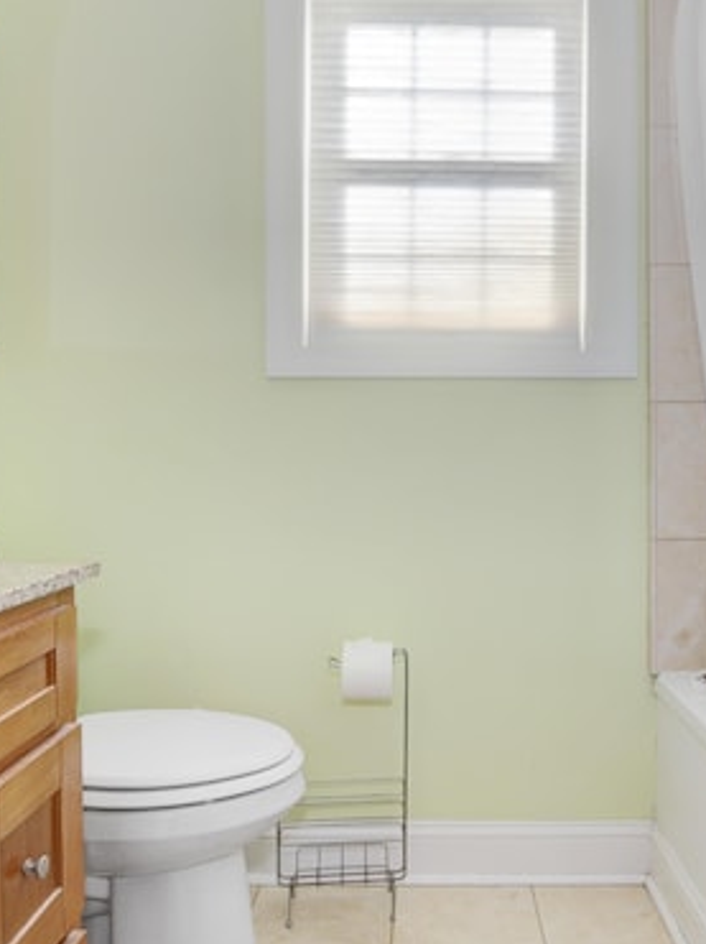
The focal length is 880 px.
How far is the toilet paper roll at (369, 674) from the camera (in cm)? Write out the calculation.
Endpoints: (367, 638), (367, 703)
True span ~ 13.5 cm
Span in the image = 703 - 638 = 65 px
Distance = focal length * true span / span in the image = 880 * 13.5 / 65 = 182.8 cm
